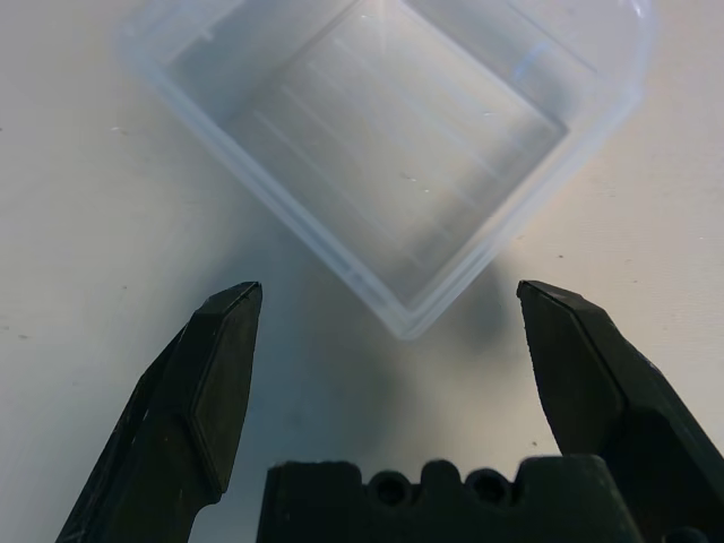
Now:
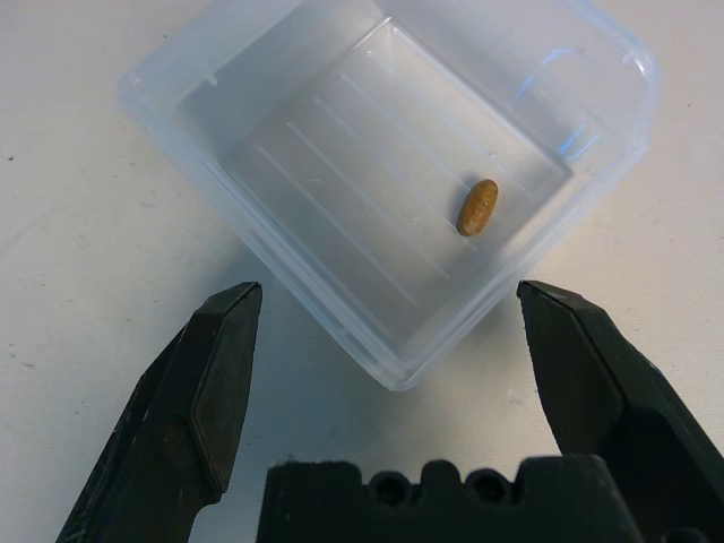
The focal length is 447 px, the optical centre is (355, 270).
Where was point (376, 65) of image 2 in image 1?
[369, 28]
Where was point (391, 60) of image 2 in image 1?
[385, 24]
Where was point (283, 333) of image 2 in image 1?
[283, 294]
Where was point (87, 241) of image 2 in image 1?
[82, 209]
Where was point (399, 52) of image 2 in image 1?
[392, 16]
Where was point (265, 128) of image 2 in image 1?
[259, 93]
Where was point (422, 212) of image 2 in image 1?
[419, 171]
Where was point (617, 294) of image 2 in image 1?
[613, 247]
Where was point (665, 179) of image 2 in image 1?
[658, 134]
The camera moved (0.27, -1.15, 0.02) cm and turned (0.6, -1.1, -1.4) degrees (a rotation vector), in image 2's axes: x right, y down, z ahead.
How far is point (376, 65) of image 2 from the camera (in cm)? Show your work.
In image 1: (369, 28)
Lens distortion: small
Without the rotation = (369, 28) rotated by (-0.6, 1.1, 1.4) degrees = (383, 34)
Parallax in y = 34 - 65 = -31 px
Pixels from centre = 34 - 270 = -236 px
Depth = (focal length * move down - pixels from centre * move ahead) / parallax = (447 * (-1.15) - (-236) * 0.02) / (-31) = (-514.05 - (-4.72)) / (-31) = -509.33 / (-31) = 16.4 cm
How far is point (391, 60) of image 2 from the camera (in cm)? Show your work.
In image 1: (385, 24)
Lens distortion: small
Without the rotation = (385, 24) rotated by (-0.6, 1.1, 1.4) degrees = (399, 31)
Parallax in y = 31 - 60 = -29 px
Pixels from centre = 31 - 270 = -239 px
Depth = (focal length * move down - pixels from centre * move ahead) / parallax = (447 * (-1.15) - (-239) * 0.02) / (-29) = (-514.05 - (-4.78)) / (-29) = -509.27 / (-29) = 17.6 cm
